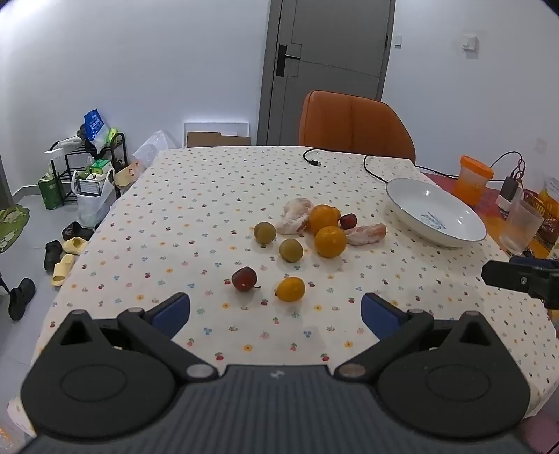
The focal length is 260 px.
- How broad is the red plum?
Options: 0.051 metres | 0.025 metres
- 0.025 metres
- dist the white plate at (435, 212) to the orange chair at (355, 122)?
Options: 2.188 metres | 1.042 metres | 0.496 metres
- 0.496 metres
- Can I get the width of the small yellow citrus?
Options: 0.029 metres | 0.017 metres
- 0.029 metres
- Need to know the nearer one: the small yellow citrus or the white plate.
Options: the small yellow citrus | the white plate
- the small yellow citrus
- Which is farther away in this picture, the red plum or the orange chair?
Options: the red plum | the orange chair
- the orange chair
